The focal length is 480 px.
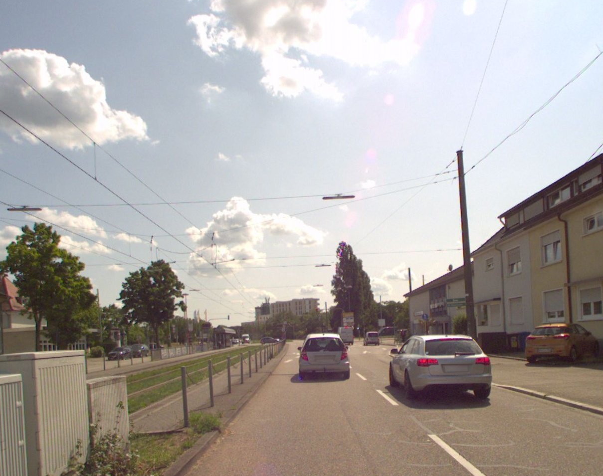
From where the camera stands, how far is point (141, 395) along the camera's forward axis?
1327cm

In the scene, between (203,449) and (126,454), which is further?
(203,449)

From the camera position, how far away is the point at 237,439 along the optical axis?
21.4ft

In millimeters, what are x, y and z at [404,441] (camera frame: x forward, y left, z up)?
(6164, -1407, -2724)

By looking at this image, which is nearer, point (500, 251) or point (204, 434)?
point (204, 434)

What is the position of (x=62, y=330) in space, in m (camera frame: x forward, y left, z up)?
(48.97, 24.41, -9.40)

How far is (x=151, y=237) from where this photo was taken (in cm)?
2542

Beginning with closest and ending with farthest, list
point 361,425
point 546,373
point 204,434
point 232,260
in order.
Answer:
point 204,434, point 361,425, point 546,373, point 232,260

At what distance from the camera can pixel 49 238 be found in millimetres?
45875

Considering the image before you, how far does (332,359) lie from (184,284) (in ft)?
209

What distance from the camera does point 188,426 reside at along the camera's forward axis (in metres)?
6.83

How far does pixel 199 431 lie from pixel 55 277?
128ft

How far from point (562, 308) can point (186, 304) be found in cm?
5873

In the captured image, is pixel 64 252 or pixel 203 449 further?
pixel 64 252

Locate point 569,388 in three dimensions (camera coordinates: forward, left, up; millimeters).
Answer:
(11042, -6463, -3557)

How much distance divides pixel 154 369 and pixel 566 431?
76.0 feet

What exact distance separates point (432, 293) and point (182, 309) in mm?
36522

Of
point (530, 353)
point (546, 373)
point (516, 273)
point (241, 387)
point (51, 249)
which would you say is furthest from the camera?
point (51, 249)

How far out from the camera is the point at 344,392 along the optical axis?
12.1 m

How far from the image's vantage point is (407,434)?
6.73 m

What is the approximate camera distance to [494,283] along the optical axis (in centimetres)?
3145

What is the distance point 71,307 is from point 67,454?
143 ft

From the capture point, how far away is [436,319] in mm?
53130
